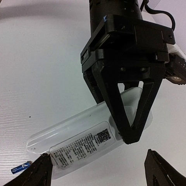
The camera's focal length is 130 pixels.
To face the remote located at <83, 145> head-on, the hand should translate 0.013m left and 0.002m up.
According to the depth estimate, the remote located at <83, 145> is 0.106m from the camera.
